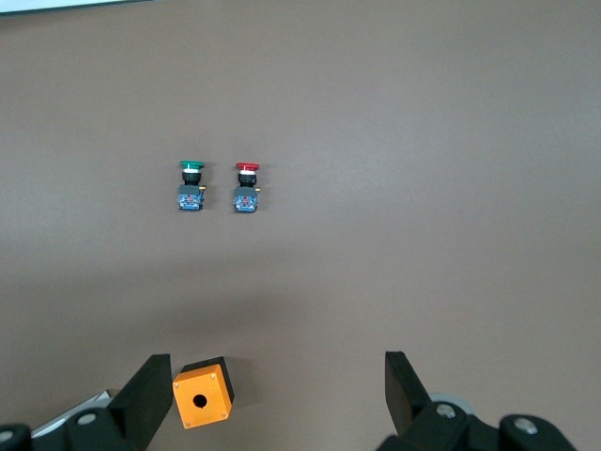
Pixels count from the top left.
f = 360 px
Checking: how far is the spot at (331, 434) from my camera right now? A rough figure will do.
64 centimeters.
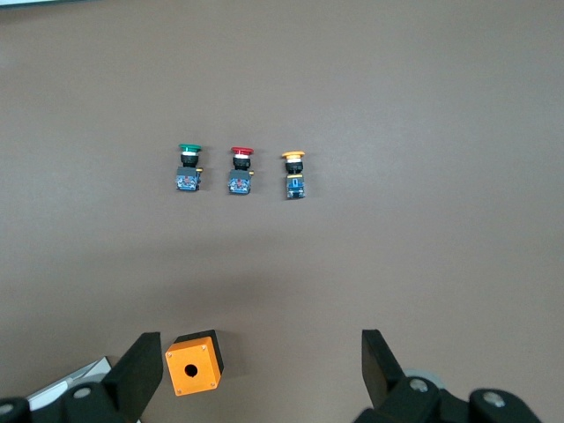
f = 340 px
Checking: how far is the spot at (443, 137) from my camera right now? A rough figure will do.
59 centimeters.
